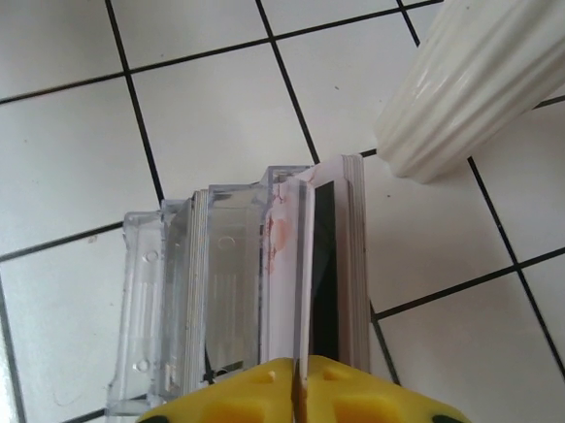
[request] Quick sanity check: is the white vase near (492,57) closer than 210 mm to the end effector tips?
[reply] yes
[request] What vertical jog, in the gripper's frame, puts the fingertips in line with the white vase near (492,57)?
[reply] up: 69 mm
